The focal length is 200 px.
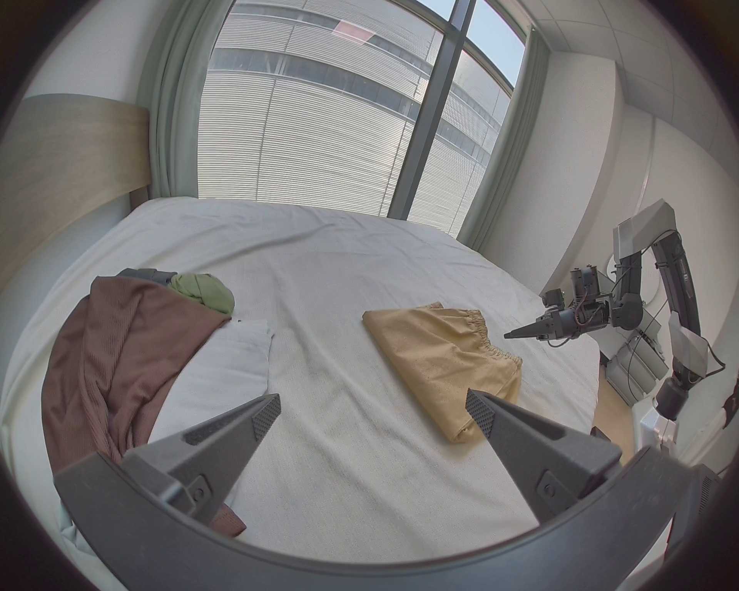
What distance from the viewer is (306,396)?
22.9cm

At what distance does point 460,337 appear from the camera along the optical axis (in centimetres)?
36.4

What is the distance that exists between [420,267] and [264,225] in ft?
1.871

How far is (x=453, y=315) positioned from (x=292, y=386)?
1.139 ft

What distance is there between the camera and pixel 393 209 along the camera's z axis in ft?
4.757

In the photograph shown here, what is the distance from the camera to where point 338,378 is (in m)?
0.263

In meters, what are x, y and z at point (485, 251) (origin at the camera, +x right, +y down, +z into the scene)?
(1.200, -0.465, 1.873)

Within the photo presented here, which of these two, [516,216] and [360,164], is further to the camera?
[516,216]

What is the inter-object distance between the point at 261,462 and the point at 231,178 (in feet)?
4.193

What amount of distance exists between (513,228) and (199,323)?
7.369ft

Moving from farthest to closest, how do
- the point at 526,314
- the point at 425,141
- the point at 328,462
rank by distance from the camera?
the point at 425,141 → the point at 526,314 → the point at 328,462

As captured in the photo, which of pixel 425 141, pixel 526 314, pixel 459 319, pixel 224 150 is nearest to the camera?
pixel 459 319

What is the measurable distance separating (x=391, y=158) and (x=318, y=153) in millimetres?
521

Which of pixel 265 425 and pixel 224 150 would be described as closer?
pixel 265 425

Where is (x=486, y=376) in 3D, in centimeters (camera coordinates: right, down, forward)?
(18.4, 12.8, 27.4)

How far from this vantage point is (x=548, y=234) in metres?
1.369

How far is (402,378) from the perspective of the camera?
284 mm

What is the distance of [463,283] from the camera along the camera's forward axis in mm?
683

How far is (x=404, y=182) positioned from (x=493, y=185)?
88.0 centimetres

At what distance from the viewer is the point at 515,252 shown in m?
1.633

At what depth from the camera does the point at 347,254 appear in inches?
23.82

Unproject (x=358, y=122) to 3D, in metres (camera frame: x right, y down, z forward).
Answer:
(-0.071, -1.079, 1.004)

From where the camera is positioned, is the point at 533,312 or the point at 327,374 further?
the point at 533,312
